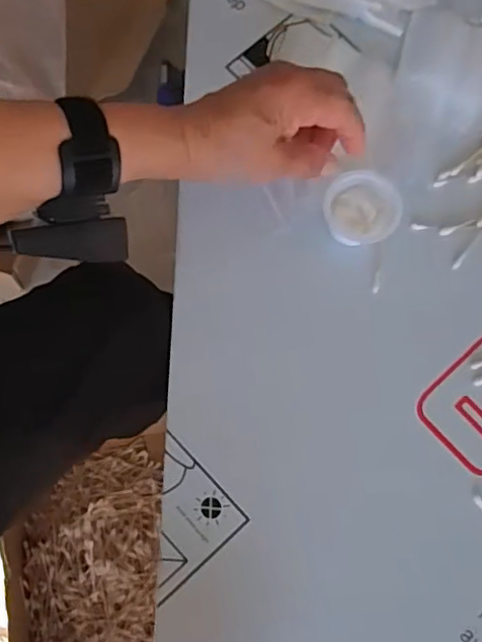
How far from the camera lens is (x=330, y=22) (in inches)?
20.26

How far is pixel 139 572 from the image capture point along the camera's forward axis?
733mm

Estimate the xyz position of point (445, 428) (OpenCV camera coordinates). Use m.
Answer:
(0.141, 0.078, 0.445)

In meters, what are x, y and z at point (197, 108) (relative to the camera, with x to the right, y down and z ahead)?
(-0.028, -0.124, 0.377)

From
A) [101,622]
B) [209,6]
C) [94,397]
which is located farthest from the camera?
[101,622]

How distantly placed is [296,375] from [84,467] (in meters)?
0.463

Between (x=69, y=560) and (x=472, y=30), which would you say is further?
(x=69, y=560)

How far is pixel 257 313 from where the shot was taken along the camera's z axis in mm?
458

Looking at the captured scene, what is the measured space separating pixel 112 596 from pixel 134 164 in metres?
0.566

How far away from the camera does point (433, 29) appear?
1.723 ft

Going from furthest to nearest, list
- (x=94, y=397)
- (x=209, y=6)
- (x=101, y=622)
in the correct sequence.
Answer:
(x=101, y=622) → (x=209, y=6) → (x=94, y=397)

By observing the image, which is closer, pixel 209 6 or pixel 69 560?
pixel 209 6

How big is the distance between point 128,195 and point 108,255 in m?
0.574

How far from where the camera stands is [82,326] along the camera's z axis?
43.9 centimetres

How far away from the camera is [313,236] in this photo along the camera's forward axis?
0.463 metres

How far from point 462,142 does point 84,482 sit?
23.22 inches

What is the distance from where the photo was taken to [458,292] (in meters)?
0.470

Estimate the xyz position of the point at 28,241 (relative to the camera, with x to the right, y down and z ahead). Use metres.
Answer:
(-0.128, -0.047, 0.364)

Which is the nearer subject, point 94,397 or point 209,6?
point 94,397

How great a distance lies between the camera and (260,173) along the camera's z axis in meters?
0.389

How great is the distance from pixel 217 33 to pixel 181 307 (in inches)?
9.03

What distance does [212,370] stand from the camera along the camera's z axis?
447 millimetres
